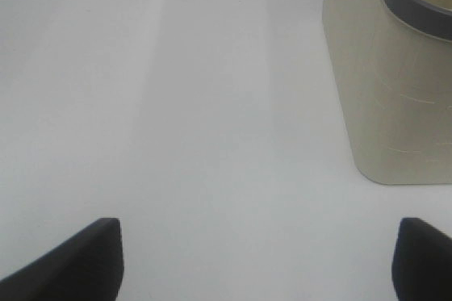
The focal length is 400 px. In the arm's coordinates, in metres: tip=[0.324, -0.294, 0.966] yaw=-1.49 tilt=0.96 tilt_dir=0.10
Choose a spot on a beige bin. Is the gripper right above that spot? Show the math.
Beige bin: at (420, 115)
Where the gripper would land: below the image
Offset right in the image ≈ 0.128 m
Offset up in the image ≈ 0.153 m
Image right, in the arm's axes = (cos(yaw), sin(yaw)) = (cos(-1.49), sin(-1.49)) = (0.081, -0.997)
Image up, in the arm's axes = (-sin(yaw), cos(yaw)) = (0.997, 0.081)
Move = offset right · image right + offset up · image up = 0.128 · (0.081, -0.997) + 0.153 · (0.997, 0.081) = (0.163, -0.115) m
Goal = tip + move = (0.324, -0.294) + (0.163, -0.115) = (0.487, -0.409) m
Distance to move = √(0.163² + (-0.115)²) = 0.199 m
Lined up (within 0.02 m)? 0.199 ≥ 0.02, so no
